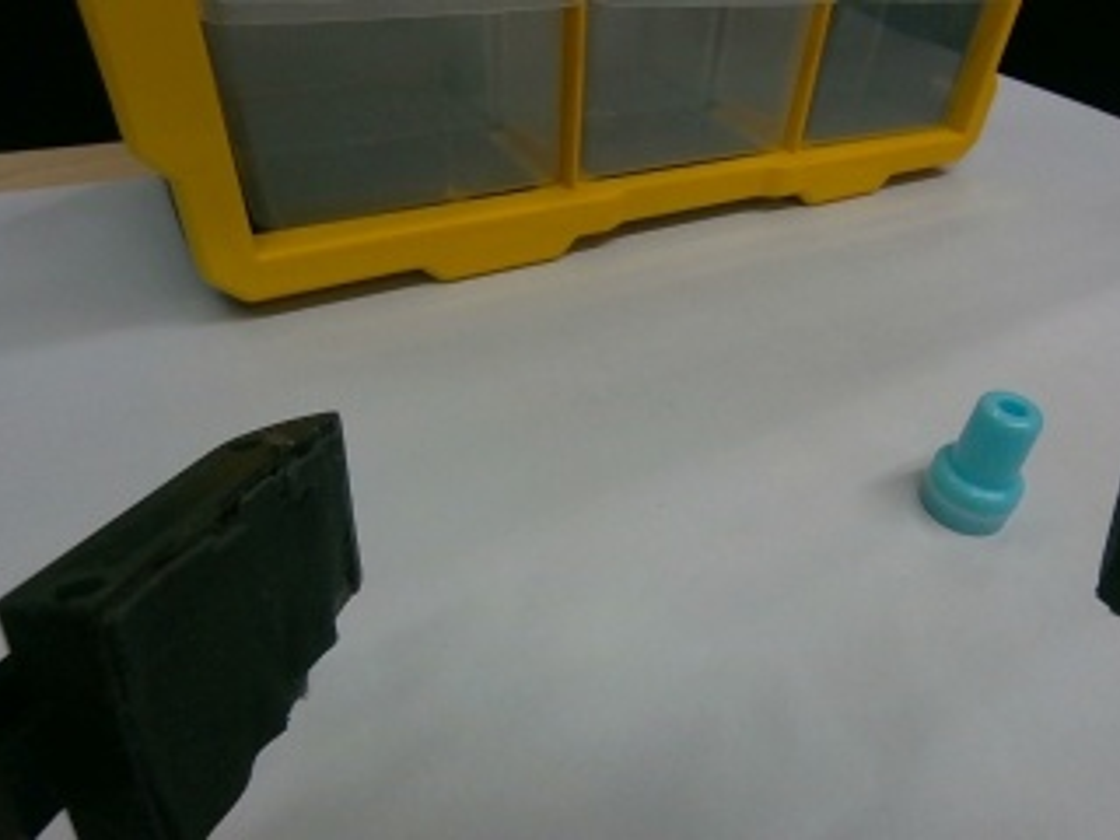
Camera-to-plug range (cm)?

about 20.7 cm

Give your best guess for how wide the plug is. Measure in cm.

about 2.1 cm

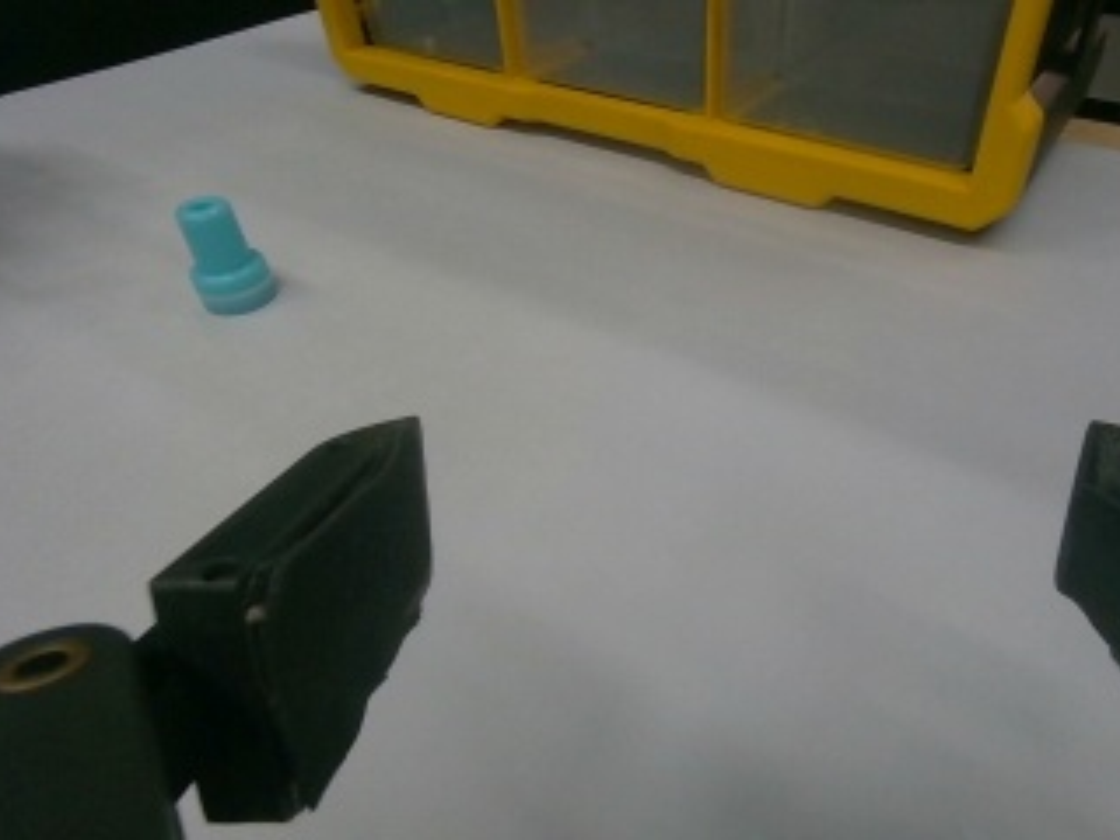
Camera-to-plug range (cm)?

about 26.6 cm

